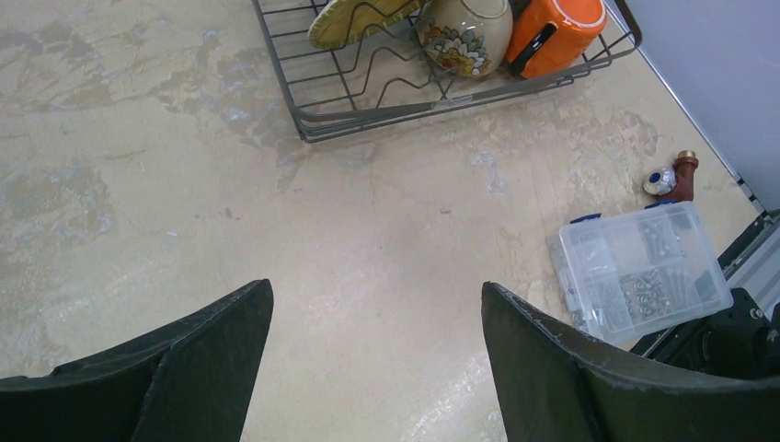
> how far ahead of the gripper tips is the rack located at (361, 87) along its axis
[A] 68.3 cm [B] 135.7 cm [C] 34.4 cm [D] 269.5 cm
C
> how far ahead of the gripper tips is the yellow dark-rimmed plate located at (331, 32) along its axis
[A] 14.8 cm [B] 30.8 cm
B
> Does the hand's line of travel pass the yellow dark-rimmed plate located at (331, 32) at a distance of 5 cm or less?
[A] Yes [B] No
B
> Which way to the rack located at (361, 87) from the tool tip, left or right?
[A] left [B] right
A
